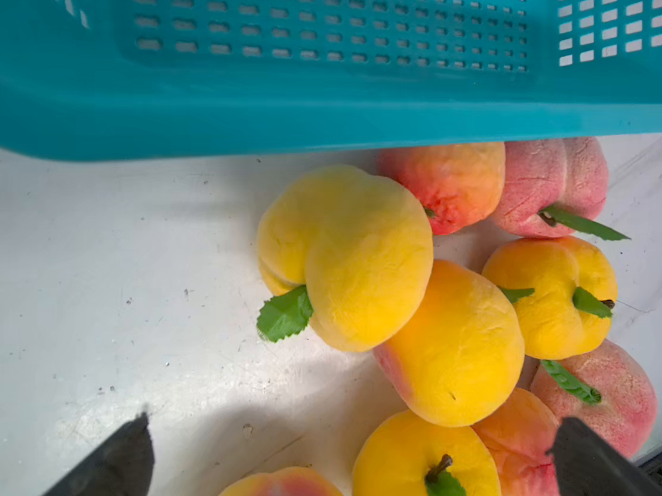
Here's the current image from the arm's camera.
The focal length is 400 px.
required vertical fingertip shift to the turquoise basket at [107, 3], wrist frame (meters) = 0.083 up
remaining stroke from the jaw tips to the blushed peach at [453, 175] (meters) = 0.109
fingertip plane to the turquoise basket at [107, 3] (meters) = 0.118
